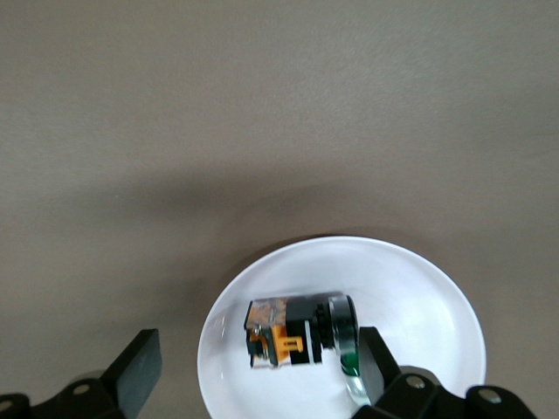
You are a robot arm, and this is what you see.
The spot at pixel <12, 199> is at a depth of nine inches.
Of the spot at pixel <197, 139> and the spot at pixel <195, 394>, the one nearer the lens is the spot at pixel <197, 139>.
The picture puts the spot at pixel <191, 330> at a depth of nine inches.
